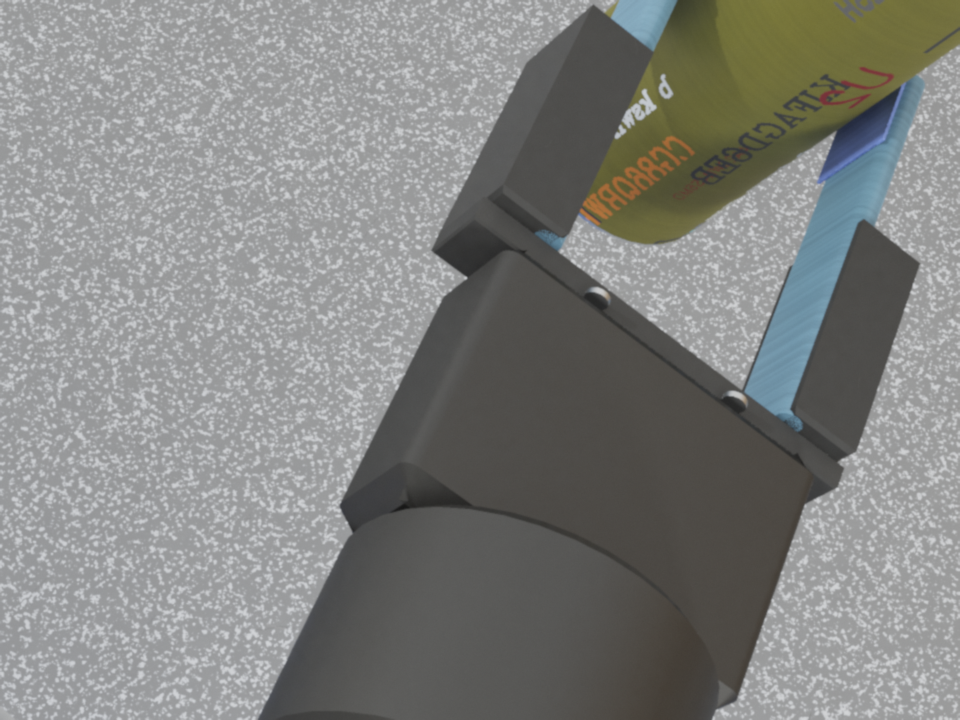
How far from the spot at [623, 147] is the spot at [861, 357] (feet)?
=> 0.3
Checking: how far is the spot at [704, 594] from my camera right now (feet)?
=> 1.4
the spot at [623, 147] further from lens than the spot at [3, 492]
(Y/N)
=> N
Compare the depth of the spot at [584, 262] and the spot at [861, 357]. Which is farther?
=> spot at [584, 262]
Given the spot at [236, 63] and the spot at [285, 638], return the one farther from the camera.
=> spot at [236, 63]
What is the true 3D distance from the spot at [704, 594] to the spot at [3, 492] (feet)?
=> 4.2
